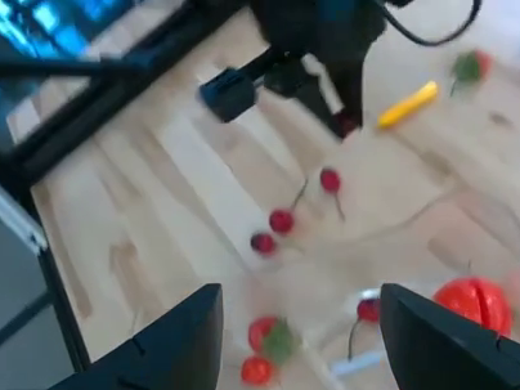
### In this wrist-cam shot, should you move up or down to point straight at the tomato at x=258, y=368? Format: JSON
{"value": "down"}

### What's the straight-line gap from fingertip to the red berry at x=281, y=218? Measure in centimeters. No need to be exact. Format: JSON
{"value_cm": 28}

### My fingers vs the tomato at x=258, y=368: how far apart, left to right? Measure in centimeters. No need to be exact. Format: JSON Positive means right.
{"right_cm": -2}

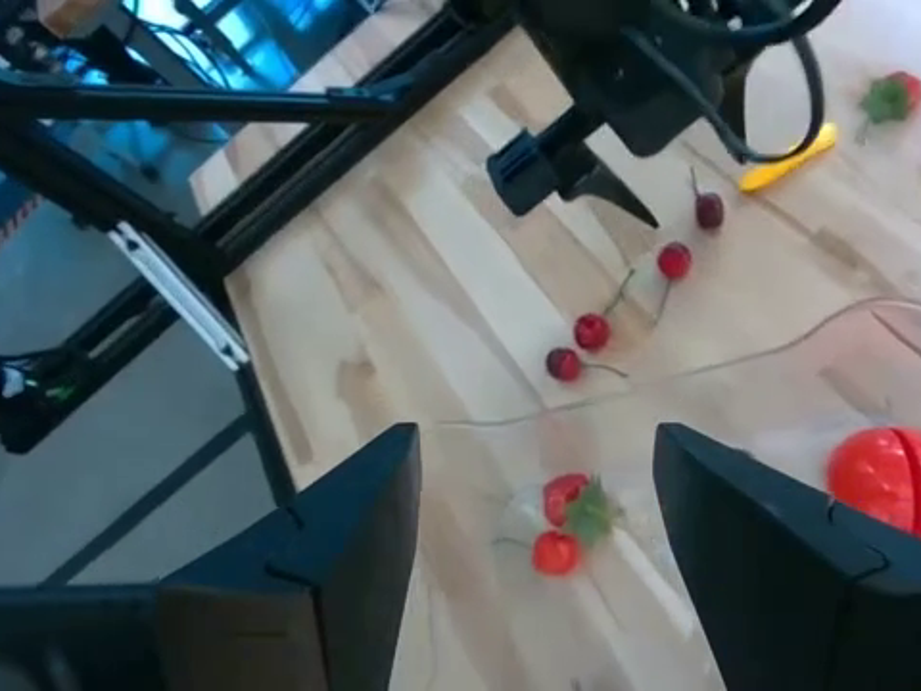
### In this wrist-cam shot, should you move up or down to point straight at the tomato at x=891, y=473? Format: JSON
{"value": "down"}

### What's the straight-line gap from fingertip to the dark red berry at x=563, y=363? Measure in centimeters. No need to be exact. Format: JSON
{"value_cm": 28}

### My fingers vs the tomato at x=891, y=473: how far apart, left to right? Measure in centimeters. No need to be exact. Format: JSON Use signs: + is right.
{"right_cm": 16}

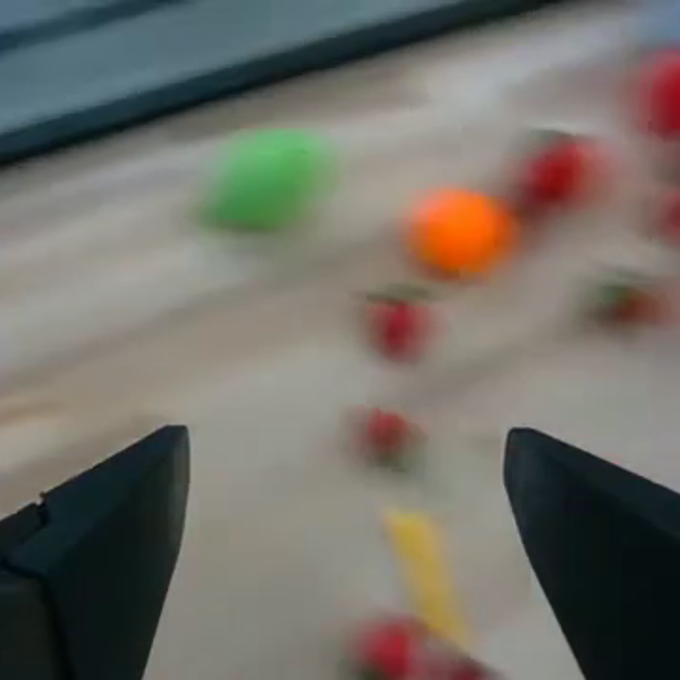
### What's the straight-line gap from fingertip to the round peach-coloured fruit? Measure in centimeters. No need to be exact. Format: JSON
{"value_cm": 27}

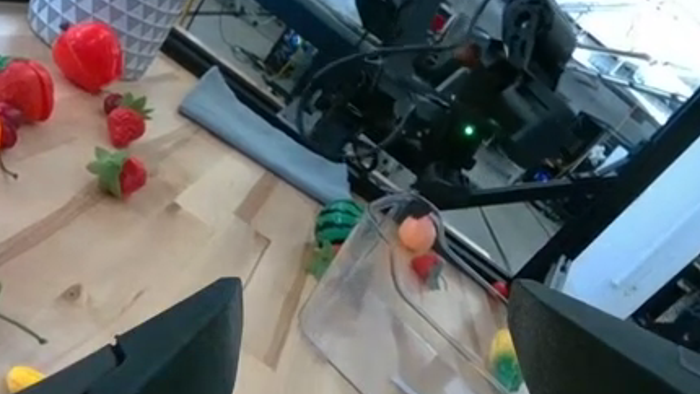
### What's the straight-line gap from fingertip to the red strawberry at x=121, y=171? Measure in centimeters. No need to be exact. Format: JSON
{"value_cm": 26}

